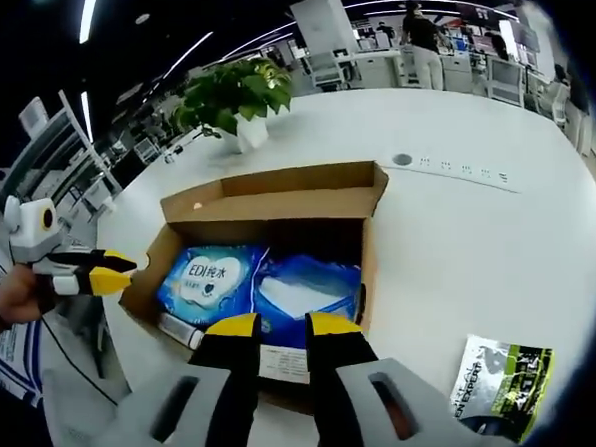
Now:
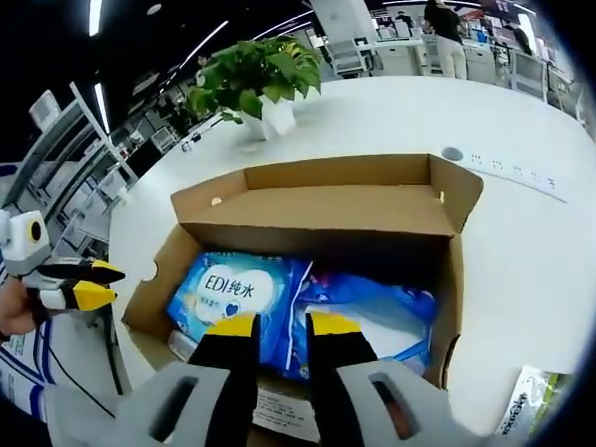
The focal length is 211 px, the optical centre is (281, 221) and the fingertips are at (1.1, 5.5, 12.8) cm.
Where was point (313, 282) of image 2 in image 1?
[270, 263]
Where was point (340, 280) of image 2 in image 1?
[291, 261]
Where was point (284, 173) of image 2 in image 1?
[254, 181]
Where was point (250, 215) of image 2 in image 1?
[224, 213]
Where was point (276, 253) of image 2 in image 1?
[242, 242]
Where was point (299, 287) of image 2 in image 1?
[258, 265]
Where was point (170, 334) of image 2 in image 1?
[159, 315]
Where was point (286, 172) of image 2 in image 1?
[255, 180]
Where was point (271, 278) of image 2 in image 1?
[239, 262]
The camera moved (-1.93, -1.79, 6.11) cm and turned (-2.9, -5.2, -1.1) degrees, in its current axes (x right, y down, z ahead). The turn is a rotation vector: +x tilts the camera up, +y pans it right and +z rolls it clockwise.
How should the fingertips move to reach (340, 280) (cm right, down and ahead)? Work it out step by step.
Same point in image 1: (291, 261)
Lens distortion: too large to triangulate
Depth by eye ≈ 15.2 cm
Right of the camera ≈ 4.5 cm
Down from the camera ≈ 4.5 cm
Offset = (right, down, depth) − fingertips = (4.5, 4.5, 15.2) − (1.1, 5.5, 12.8) = (3.4, -1.0, 2.4) cm
Between the fingers? no
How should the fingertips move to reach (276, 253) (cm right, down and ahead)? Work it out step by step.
Same point in image 1: (242, 242)
Lens distortion: small
With the camera's turn undone = (242, 242) rotated by (2.9, 5.2, 1.1) degrees = (261, 231)
Disparity in y = 231 − 253 = -22 px
Pixels from centre = 231 − 221 = 10 px
Depth = (focal length × move down − pixels from centre × move ahead) ÷ disparity = (211 × (-1.79) − 10 × 6.11) ÷ (-22) = (-377.69 − 61.1) ÷ (-22) = -438.79 ÷ (-22) = 19.9 cm
Right of the camera = (x − centre x) × depth ÷ focal length = (276 − 281) × 19.9 ÷ 211 = -0.5 cm
Down from the camera = (y − centre y) × depth ÷ focal length = (253 − 221) × 19.9 ÷ 211 = 3.0 cm
Offset = (right, down, depth) − fingertips = (-0.5, 3.0, 19.9) − (1.1, 5.5, 12.8) = (-1.6, -2.5, 7.1) cm
Between the fingers? no
